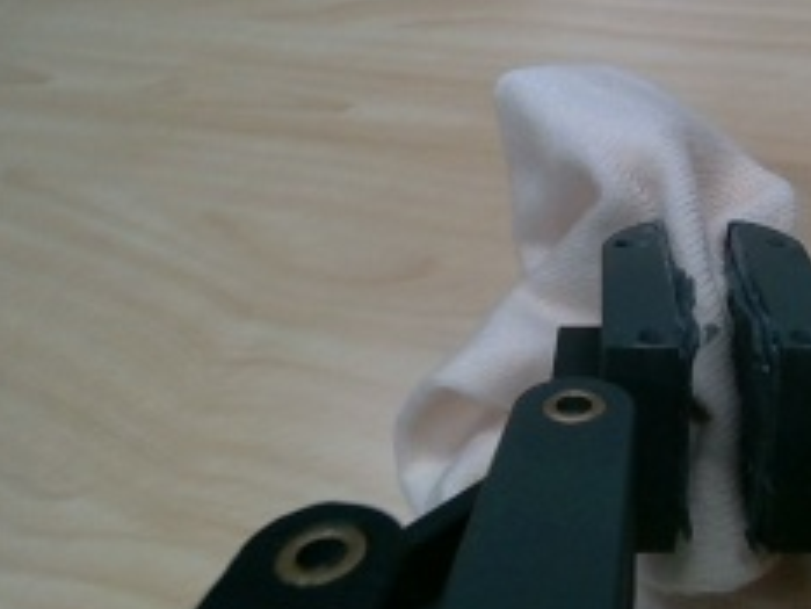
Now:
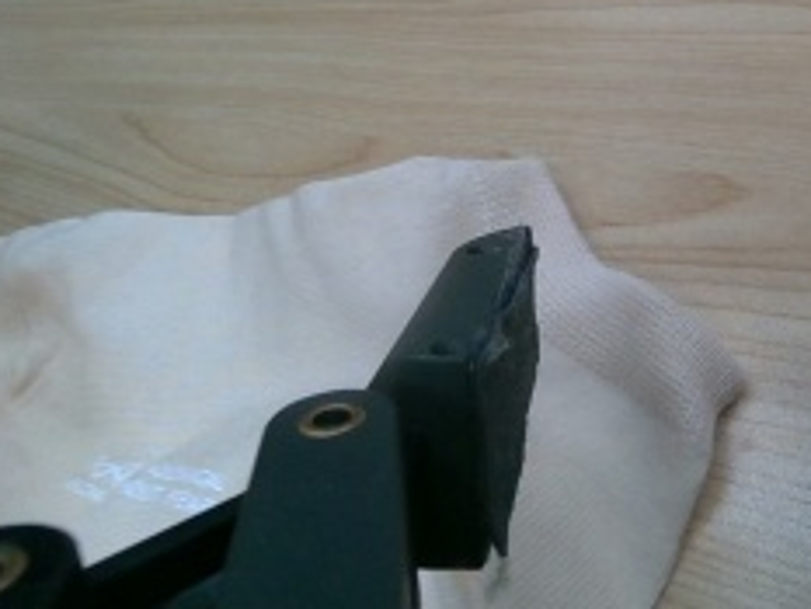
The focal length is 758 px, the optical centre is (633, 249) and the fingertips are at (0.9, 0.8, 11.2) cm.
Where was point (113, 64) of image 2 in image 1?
[195, 164]
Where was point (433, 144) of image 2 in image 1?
[483, 268]
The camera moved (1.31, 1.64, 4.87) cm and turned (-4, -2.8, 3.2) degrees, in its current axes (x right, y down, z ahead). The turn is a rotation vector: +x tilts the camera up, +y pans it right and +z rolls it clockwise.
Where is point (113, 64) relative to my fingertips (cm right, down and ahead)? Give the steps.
In image 1: (195, 164)
Lens distortion: small
Without the rotation = (195, 164) rotated by (4, 2.8, -3.2) degrees = (234, 136)
Disparity in x = 234 - 113 = 121 px
Pixels from centre = 234 - 633 = -399 px
Depth = (focal length × move right - pixels from centre × move ahead) / disparity = (758 × 1.31 - (-399) × 4.87) / 121 = (992.98 - (-1943.13)) / 121 = 2936.11 / 121 = 24.3 cm
Right of the camera ≈ -16.9 cm
Down from the camera ≈ -6.0 cm
From the fingertips = (right, down, depth) - fingertips = (-16.9, -6.0, 24.3) - (0.9, 0.8, 11.2) = (-17.8, -6.8, 13.1) cm
Between the fingers? no
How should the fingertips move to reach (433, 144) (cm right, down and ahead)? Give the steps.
In image 1: (483, 268)
Lens distortion: small
Without the rotation = (483, 268) rotated by (4, 2.8, -3.2) degrees = (521, 222)
Disparity in x = 521 - 433 = 88 px
Pixels from centre = 521 - 633 = -112 px
Depth = (focal length × move right - pixels from centre × move ahead) / disparity = (758 × 1.31 - (-112) × 4.87) / 88 = (992.98 - (-545.44)) / 88 = 1538.42 / 88 = 17.5 cm
Right of the camera = (x - centre x) × depth / focal length = (433 - 633) × 17.5 / 758 = -4.6 cm
Down from the camera = (y - centre y) × depth / focal length = (144 - 249) × 17.5 / 758 = -2.4 cm
From the fingertips = (right, down, depth) - fingertips = (-4.6, -2.4, 17.5) - (0.9, 0.8, 11.2) = (-5.5, -3.2, 6.3) cm
Between the fingers? no
